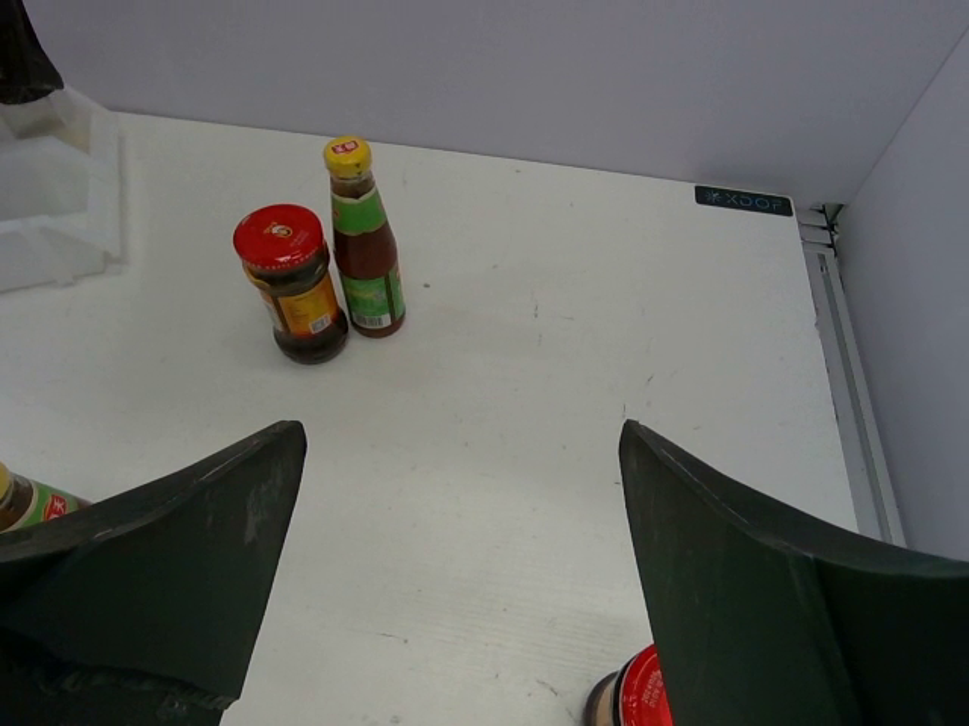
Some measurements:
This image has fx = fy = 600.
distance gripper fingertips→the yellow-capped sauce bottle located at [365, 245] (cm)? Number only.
34.6

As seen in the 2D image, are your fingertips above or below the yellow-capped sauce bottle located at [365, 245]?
below

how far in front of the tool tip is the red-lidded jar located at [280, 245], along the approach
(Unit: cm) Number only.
26.3

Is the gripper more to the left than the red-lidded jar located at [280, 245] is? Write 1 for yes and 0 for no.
0

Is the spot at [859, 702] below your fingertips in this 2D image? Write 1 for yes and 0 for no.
1

